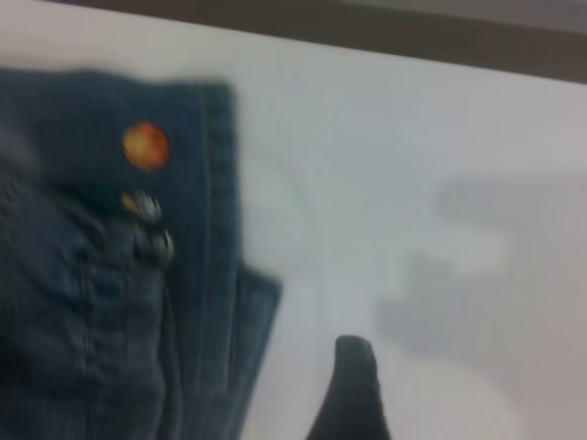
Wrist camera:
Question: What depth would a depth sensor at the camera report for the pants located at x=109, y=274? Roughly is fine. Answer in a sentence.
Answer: The z-distance from the camera to the pants located at x=109, y=274 is 356 mm.

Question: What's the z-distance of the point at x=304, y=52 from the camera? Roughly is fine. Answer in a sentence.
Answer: The distance between the lens and the point at x=304, y=52 is 382 mm.

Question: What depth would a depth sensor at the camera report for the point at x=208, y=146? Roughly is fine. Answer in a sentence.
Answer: The camera is separated from the point at x=208, y=146 by 380 mm.

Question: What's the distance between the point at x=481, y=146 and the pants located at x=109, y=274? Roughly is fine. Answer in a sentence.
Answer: The segment joining the point at x=481, y=146 and the pants located at x=109, y=274 has a length of 251 mm.

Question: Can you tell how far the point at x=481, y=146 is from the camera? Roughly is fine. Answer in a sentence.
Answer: The point at x=481, y=146 has a depth from the camera of 358 mm.

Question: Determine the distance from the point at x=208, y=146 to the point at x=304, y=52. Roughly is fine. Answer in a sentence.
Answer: Between the point at x=208, y=146 and the point at x=304, y=52, the distance is 91 mm.

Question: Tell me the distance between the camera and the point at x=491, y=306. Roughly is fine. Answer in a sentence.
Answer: The camera sees the point at x=491, y=306 at a depth of 348 mm.

